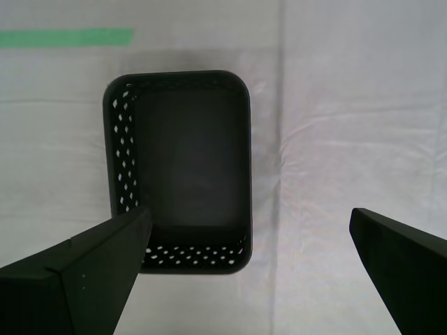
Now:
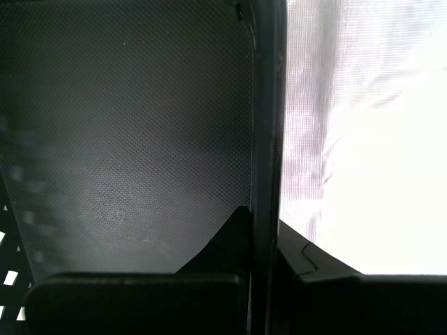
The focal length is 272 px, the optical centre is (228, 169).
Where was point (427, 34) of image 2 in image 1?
[322, 100]
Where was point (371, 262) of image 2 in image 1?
[309, 216]
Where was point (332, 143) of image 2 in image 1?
[284, 147]
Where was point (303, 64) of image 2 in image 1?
[269, 110]
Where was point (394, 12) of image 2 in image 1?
[307, 90]
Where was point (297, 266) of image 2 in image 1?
on the gripper
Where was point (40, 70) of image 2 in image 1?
[152, 106]
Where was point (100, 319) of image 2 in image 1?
on the gripper
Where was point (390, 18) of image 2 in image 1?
[306, 92]
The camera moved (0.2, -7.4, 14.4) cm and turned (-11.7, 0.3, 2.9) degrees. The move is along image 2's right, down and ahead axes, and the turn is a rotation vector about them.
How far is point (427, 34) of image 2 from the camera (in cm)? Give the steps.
In image 1: (322, 100)
Lens distortion: small
With the camera's turn undone = (322, 100) rotated by (11.7, -0.3, -2.9) degrees = (322, 32)
Disparity in x = 322 - 427 = -105 px
Pixels from centre = 322 - 228 = 94 px
Depth = (focal length * move right - pixels from centre * move ahead) / disparity = (272 * 0.2 - 94 * 14.4) / (-105) = (54.4 - 1353.6) / (-105) = -1299.2 / (-105) = 12.4 cm
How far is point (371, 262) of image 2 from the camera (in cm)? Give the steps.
In image 1: (309, 216)
Lens distortion: small
With the camera's turn undone = (309, 216) rotated by (11.7, -0.3, -2.9) degrees = (307, 156)
Disparity in y = 156 - 262 = -106 px
Pixels from centre = 156 - 169 = -13 px
Depth = (focal length * move down - pixels from centre * move ahead) / disparity = (272 * (-7.4) - (-13) * 14.4) / (-106) = (-2012.8 - (-187.2)) / (-106) = -1825.6 / (-106) = 17.2 cm
